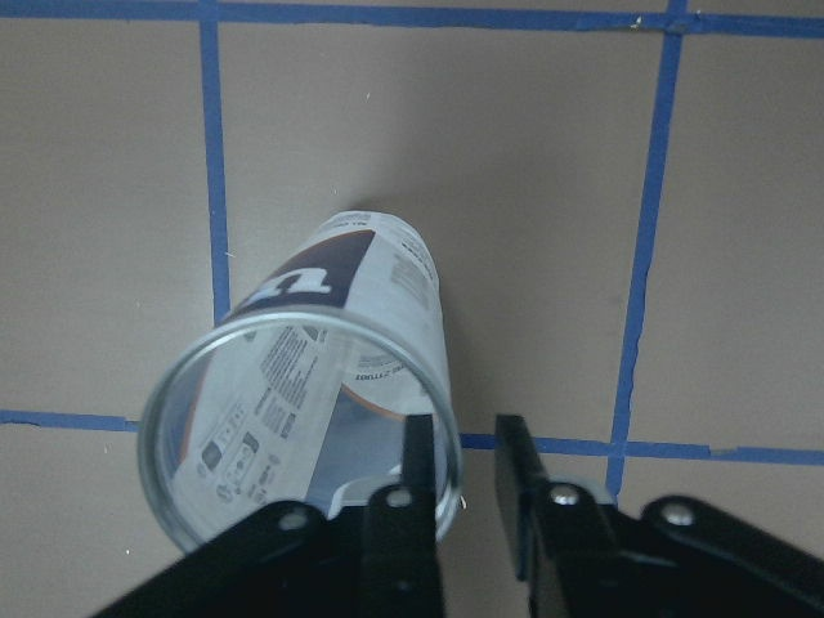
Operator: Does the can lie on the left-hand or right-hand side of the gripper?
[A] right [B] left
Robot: [B]
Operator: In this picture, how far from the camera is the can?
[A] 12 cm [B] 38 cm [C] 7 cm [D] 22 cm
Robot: [D]
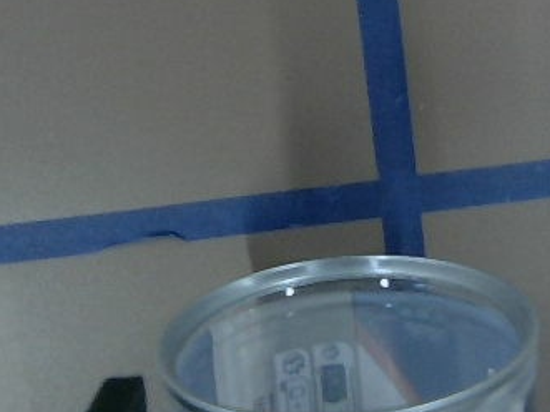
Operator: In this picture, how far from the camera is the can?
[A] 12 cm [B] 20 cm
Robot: [B]
